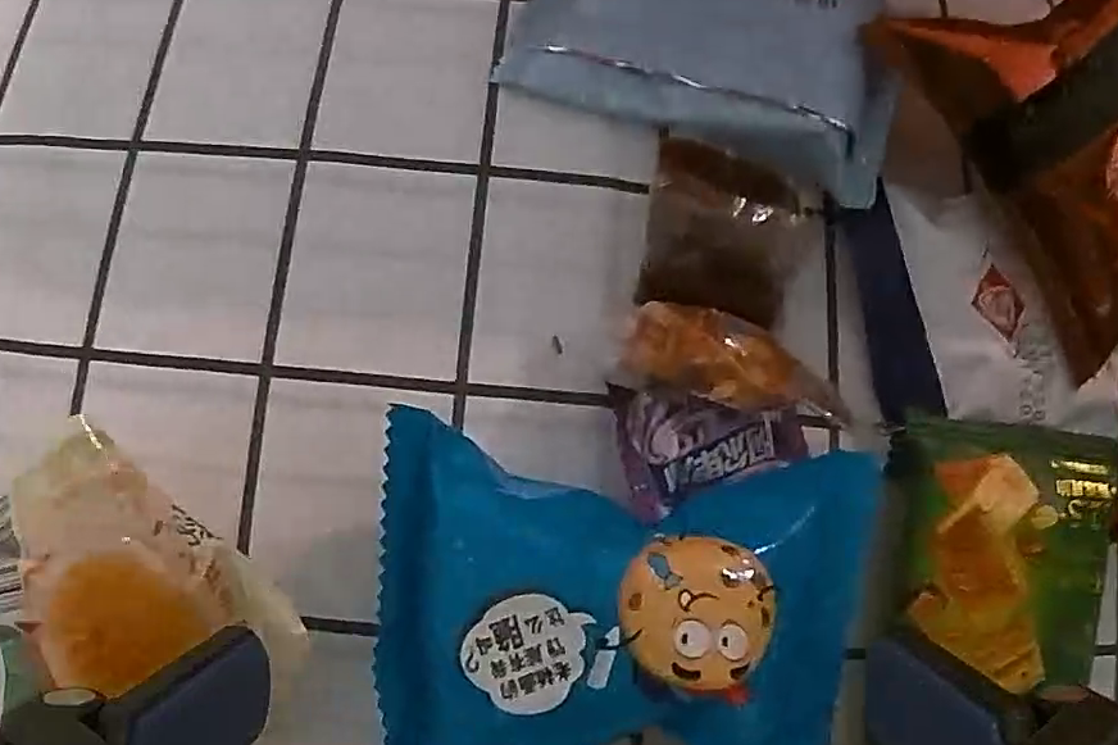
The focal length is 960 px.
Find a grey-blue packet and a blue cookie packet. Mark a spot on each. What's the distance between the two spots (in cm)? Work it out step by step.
Grey-blue packet: at (709, 35), depth ≈ 19.3 cm
Blue cookie packet: at (546, 626), depth ≈ 14.1 cm
Difference across the image ≈ 11.7 cm
Depth difference = 19.3 - 14.1 = 5.2 cm
Distance = √(difference across the image² + depth difference²) = √(11.7² + 5.2²) = 12.8 cm
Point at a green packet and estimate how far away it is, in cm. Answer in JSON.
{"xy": [1009, 510], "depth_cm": 16.9}
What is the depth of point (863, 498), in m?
0.160
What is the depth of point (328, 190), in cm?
19.0
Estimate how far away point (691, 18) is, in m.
0.195
